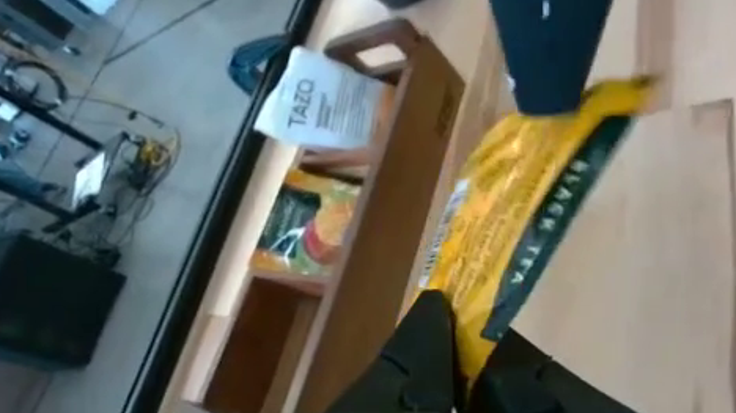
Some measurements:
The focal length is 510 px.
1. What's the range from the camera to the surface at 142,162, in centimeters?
319.3 cm.
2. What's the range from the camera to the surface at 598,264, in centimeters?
21.8 cm.
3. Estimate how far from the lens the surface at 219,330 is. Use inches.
14.8 in.
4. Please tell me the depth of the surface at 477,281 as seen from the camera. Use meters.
0.091 m.
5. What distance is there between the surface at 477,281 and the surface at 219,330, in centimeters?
32.2 cm.
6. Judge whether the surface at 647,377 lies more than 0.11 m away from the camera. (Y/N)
Y.
